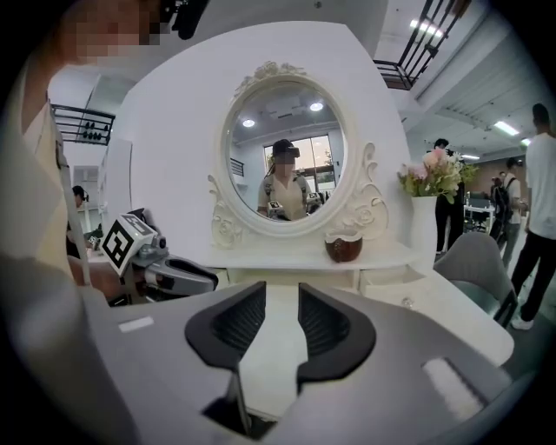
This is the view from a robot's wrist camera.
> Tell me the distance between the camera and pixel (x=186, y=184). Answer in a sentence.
Seen from the camera, pixel (x=186, y=184) lies at a depth of 598 millimetres.
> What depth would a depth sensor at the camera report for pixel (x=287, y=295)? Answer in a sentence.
The estimated depth of pixel (x=287, y=295) from the camera is 340 millimetres.
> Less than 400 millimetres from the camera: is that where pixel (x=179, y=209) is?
Nope.
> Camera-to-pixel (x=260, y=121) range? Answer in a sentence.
The camera depth at pixel (x=260, y=121) is 458 millimetres.
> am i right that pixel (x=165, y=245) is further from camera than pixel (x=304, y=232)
Nope.
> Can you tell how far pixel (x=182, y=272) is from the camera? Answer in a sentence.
Judging by eye, pixel (x=182, y=272) is 160 millimetres from the camera.
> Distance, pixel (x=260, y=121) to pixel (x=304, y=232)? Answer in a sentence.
Taking depth into account, pixel (x=260, y=121) and pixel (x=304, y=232) are 473 millimetres apart.
